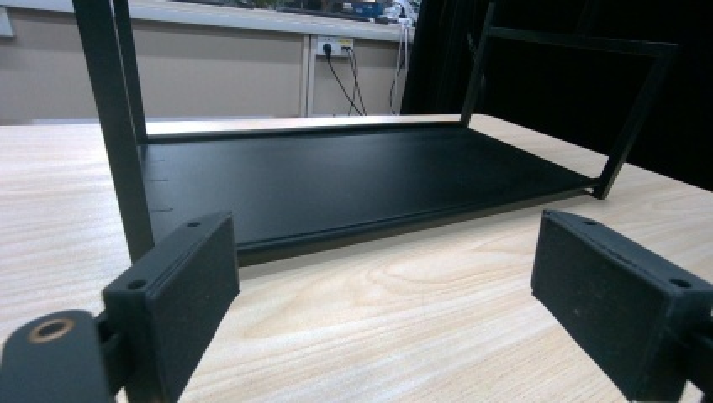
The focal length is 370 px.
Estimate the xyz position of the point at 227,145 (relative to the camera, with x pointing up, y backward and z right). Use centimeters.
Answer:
(4.8, -30.7, -10.8)

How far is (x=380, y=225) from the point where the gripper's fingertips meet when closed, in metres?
0.10

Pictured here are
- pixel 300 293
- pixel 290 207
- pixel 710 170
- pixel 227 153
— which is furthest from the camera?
pixel 710 170

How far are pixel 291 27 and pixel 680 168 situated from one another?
1239mm

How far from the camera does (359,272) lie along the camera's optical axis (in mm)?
192

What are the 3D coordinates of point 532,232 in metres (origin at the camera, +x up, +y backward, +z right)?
(-0.021, -0.252, 0.122)

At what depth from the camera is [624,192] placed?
1.122 ft

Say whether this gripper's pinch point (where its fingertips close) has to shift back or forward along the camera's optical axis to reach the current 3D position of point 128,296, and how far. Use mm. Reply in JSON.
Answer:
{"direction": "back", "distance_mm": 56}

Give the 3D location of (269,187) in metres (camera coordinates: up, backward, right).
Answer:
(0.010, -0.247, -0.058)

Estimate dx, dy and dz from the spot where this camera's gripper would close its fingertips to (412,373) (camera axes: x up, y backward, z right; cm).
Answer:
(-5.8, -2.6, 1.2)

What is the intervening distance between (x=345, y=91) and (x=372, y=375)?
5.039 ft

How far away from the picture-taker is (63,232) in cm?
19.8

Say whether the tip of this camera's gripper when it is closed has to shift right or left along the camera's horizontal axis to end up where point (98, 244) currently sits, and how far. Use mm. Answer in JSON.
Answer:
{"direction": "left", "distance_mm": 146}

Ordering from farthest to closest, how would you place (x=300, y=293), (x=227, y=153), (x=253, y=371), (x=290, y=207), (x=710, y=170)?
1. (x=710, y=170)
2. (x=227, y=153)
3. (x=290, y=207)
4. (x=300, y=293)
5. (x=253, y=371)

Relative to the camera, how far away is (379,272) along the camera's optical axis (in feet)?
0.64

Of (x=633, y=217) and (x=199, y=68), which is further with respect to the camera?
(x=199, y=68)

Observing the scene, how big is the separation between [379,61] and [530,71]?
25.90 inches

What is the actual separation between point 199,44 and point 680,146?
142.8 centimetres

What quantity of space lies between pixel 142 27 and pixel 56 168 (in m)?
1.16

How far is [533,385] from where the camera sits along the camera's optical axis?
0.14m

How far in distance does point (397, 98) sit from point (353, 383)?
1685 millimetres

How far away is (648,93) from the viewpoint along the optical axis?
0.27m

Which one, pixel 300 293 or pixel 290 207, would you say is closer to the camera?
pixel 300 293

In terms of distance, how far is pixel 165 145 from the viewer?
292 mm

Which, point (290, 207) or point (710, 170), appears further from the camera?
point (710, 170)

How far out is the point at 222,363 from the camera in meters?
0.14

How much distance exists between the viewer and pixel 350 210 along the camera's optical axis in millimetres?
232
